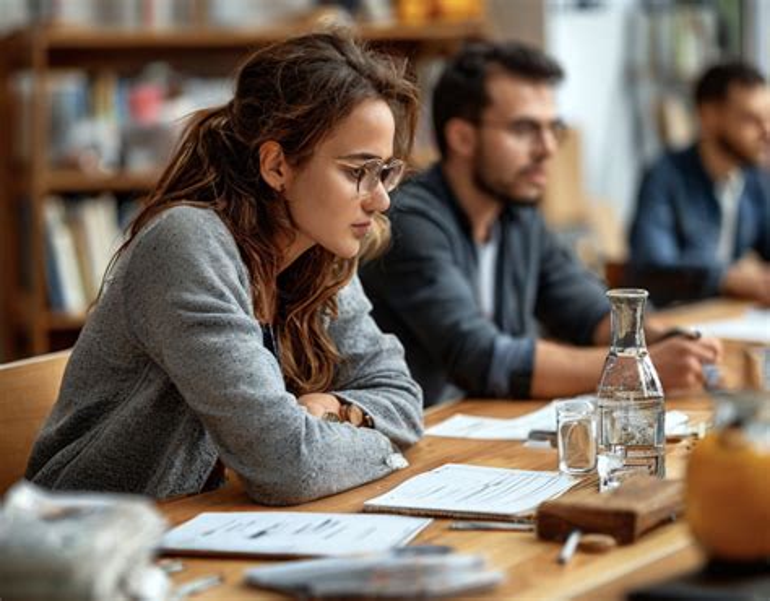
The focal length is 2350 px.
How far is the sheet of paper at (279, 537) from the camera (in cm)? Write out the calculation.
Edge pixels: (163, 535), (418, 534)
Real size ≈ 20.6 cm
Size in pixels = √((418 - 163)² + (535 - 534)²) = 255 px
Depth = focal length · real size / size in pixels = 2350 · 20.6 / 255 = 189.8 cm
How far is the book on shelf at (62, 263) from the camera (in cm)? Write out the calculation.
Edge pixels: (50, 197), (71, 317)
Real size ≈ 21.2 cm
Size in pixels = √((71 - 50)² + (317 - 197)²) = 122 px
Depth = focal length · real size / size in pixels = 2350 · 21.2 / 122 = 408.4 cm
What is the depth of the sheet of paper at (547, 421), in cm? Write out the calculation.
Edge pixels: (435, 424), (688, 419)
Real size ≈ 26.2 cm
Size in pixels = √((688 - 435)² + (424 - 419)²) = 253 px
Depth = focal length · real size / size in pixels = 2350 · 26.2 / 253 = 243.4 cm
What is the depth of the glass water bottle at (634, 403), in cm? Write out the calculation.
Edge pixels: (630, 288), (630, 478)
Real size ≈ 17.2 cm
Size in pixels = 478 - 288 = 190 px
Depth = focal length · real size / size in pixels = 2350 · 17.2 / 190 = 212.7 cm
